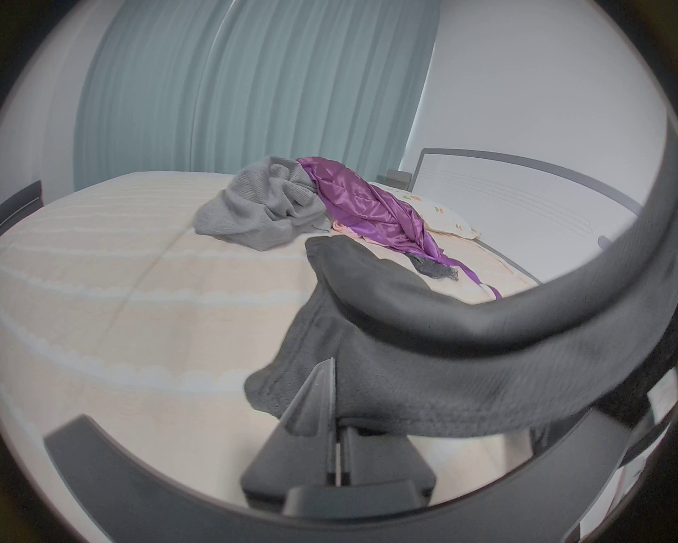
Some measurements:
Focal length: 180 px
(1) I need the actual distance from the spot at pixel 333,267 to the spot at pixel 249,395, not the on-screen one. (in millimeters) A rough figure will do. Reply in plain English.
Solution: The estimated distance from the spot at pixel 249,395 to the spot at pixel 333,267 is 131 mm.
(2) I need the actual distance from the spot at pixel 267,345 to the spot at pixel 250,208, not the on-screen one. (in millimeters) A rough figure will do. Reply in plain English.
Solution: The estimated distance from the spot at pixel 250,208 to the spot at pixel 267,345 is 174 mm.
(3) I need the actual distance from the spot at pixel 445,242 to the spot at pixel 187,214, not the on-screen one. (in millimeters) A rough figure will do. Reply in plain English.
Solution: The estimated distance from the spot at pixel 187,214 to the spot at pixel 445,242 is 704 mm.
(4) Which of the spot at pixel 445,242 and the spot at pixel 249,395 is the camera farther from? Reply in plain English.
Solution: Given the spot at pixel 445,242 and the spot at pixel 249,395, the farther one from the lens is the spot at pixel 445,242.
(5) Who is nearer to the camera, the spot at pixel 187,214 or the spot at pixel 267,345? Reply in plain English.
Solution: Comparing how far the spot at pixel 187,214 and the spot at pixel 267,345 are from the camera, the nearer is the spot at pixel 267,345.
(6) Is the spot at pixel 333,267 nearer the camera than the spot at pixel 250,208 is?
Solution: Yes.
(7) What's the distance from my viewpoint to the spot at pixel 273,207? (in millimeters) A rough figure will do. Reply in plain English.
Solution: The spot at pixel 273,207 lies at roughly 236 mm from the camera.
